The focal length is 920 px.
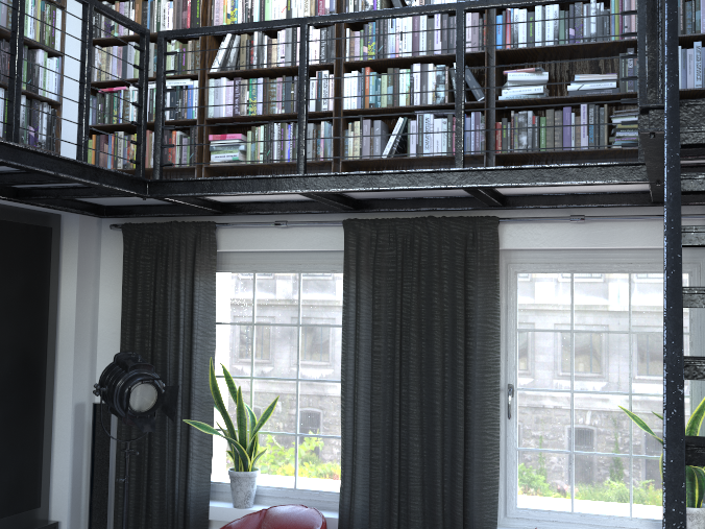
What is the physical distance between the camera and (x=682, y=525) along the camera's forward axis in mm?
1336

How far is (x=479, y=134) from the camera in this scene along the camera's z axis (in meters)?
5.14

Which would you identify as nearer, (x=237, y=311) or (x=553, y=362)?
(x=553, y=362)

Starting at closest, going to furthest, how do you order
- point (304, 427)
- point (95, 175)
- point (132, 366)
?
point (95, 175), point (132, 366), point (304, 427)

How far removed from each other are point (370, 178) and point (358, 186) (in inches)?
2.9

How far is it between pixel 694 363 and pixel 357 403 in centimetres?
337

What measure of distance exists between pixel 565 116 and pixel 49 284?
3345 mm

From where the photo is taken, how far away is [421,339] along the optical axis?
5.37 metres

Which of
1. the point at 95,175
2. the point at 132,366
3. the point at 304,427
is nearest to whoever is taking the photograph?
the point at 95,175

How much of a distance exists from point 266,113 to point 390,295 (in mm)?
1337

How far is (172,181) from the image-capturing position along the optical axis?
16.3ft

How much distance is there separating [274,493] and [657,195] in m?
2.93

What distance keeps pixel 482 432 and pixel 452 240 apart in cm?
109

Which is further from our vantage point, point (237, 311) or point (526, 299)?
point (237, 311)

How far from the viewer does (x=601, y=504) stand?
5.20 m

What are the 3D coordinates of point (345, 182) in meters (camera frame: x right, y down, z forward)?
(-0.03, -0.42, 4.68)

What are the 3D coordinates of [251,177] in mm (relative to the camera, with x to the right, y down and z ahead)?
(-526, -453, 4821)

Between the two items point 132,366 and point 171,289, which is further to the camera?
point 171,289

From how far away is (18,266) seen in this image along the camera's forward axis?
5605 mm

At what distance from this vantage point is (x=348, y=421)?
5478 mm

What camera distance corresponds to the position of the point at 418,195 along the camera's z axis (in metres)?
5.36

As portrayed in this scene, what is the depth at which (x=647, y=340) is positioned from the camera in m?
5.17

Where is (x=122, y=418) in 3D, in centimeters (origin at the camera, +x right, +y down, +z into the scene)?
(-129, 86, 518)
